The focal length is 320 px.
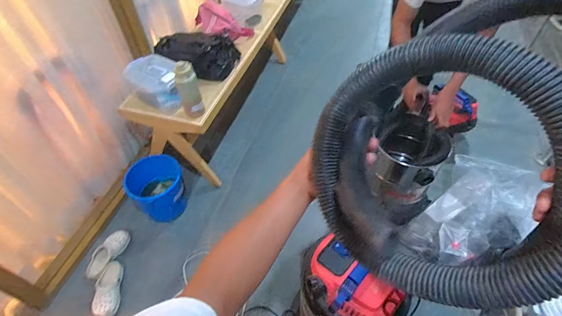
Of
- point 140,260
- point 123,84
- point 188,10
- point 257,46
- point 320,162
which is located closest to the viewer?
point 320,162

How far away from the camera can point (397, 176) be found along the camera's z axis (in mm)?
1419

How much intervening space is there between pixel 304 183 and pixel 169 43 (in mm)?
1423

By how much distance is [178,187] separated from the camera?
1.492m

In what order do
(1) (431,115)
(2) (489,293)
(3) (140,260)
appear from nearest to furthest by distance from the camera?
(2) (489,293)
(1) (431,115)
(3) (140,260)

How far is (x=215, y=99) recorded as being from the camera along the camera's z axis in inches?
60.14

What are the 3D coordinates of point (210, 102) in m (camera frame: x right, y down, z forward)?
(-0.335, -0.264, 1.508)

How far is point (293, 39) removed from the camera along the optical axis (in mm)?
2666

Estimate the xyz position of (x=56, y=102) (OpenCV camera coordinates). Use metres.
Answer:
(-0.933, -0.230, 1.328)

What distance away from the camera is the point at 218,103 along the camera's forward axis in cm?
152.3

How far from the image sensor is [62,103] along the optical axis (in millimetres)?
1370

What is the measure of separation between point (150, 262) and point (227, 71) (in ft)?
3.296

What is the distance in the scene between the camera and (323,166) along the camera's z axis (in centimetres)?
43.0

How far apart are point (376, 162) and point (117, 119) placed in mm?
1341

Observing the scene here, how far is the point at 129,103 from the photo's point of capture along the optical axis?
4.968ft

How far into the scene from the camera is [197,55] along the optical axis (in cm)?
149.8

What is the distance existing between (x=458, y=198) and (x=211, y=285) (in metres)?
1.292

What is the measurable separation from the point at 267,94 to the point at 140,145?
2.946 ft

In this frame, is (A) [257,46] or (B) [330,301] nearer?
(B) [330,301]

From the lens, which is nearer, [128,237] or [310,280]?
[310,280]

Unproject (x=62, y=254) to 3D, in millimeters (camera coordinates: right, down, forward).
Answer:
(-1013, 447, 1480)

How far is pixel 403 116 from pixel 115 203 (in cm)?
148.2
